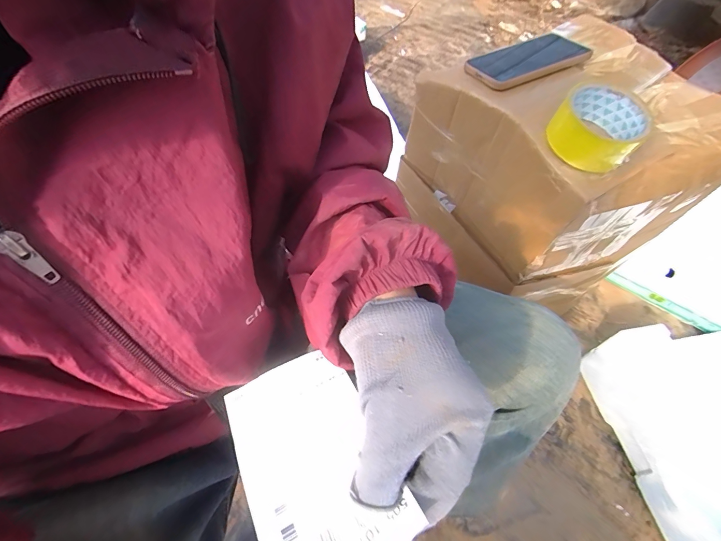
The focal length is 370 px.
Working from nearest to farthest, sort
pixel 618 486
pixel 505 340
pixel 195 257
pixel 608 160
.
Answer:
pixel 195 257, pixel 505 340, pixel 608 160, pixel 618 486

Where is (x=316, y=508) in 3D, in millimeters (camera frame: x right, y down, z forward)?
(-22, 121, 186)

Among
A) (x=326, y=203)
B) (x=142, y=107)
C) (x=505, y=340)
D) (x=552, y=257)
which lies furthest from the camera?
(x=552, y=257)

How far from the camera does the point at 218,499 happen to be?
0.368m

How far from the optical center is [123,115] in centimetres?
15.2

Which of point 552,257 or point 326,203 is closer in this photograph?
point 326,203

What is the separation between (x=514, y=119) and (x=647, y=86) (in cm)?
23.8

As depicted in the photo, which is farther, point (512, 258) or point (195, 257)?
point (512, 258)

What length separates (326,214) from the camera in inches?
9.47

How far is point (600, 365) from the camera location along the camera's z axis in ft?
2.439

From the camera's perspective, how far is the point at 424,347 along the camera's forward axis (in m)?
0.186

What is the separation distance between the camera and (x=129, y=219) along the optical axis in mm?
167

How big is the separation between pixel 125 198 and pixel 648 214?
606mm

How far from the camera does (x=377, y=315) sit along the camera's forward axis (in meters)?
0.195

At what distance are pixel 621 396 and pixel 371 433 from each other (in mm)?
759

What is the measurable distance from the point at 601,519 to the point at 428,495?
2.491ft

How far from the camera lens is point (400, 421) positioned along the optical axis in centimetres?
17.8

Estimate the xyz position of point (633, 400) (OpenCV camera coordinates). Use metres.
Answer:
(0.535, 0.255, 0.718)

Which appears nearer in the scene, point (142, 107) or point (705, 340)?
point (142, 107)

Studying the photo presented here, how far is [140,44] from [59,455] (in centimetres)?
29.7

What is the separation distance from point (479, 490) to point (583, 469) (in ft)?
1.098

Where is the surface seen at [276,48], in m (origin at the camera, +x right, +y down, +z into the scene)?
(-0.046, -0.122, 0.201)

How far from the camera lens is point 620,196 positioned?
42.1 cm
